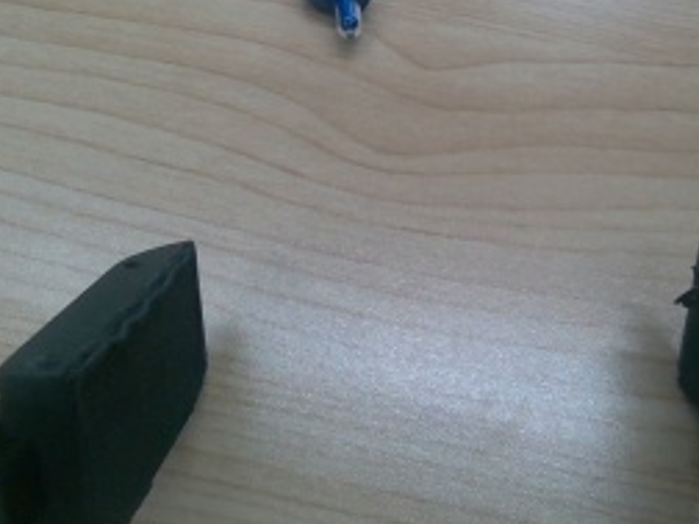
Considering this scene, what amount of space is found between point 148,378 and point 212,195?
5.4cm

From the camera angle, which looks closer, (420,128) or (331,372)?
(331,372)

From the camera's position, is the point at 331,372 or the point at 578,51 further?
the point at 578,51

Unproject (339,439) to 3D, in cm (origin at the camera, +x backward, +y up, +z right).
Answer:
(-9.9, -2.9, -0.1)

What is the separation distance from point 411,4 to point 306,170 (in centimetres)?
5.3

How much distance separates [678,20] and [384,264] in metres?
0.094

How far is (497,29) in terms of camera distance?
137 millimetres

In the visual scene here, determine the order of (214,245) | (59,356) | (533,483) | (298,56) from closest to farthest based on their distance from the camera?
(59,356) < (533,483) < (214,245) < (298,56)

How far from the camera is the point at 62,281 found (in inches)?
4.52

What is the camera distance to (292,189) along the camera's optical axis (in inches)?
4.75

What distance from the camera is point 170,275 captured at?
81 millimetres

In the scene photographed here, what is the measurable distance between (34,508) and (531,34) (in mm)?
129

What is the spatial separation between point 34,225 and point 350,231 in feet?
0.201

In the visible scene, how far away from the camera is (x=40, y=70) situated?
13.9cm

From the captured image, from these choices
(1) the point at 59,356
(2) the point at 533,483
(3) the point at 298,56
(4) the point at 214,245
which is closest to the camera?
(1) the point at 59,356

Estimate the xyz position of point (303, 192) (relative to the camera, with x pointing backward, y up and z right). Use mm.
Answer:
(-120, 14, -9)

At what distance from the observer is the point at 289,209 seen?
119mm

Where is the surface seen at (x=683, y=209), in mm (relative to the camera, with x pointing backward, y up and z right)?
(-113, 10, 66)

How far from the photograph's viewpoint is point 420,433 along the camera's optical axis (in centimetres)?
9.9

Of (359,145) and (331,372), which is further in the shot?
(359,145)

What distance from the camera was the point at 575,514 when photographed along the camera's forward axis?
9.2 cm

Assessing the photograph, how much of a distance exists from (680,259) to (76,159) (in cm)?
12.2

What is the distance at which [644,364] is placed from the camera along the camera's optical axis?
10.1cm
